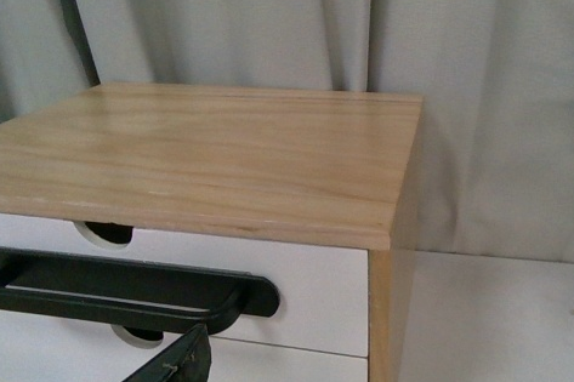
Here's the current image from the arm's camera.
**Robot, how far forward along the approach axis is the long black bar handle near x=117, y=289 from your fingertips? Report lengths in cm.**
15.8 centimetres

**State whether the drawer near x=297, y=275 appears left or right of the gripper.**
left

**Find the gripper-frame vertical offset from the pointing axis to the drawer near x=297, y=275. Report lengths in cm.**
9.2 centimetres down

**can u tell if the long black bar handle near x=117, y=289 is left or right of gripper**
left

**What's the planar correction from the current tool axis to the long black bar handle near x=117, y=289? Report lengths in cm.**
15.6 centimetres to the left, 10.9 centimetres down

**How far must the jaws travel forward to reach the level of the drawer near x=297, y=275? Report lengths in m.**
0.149 metres

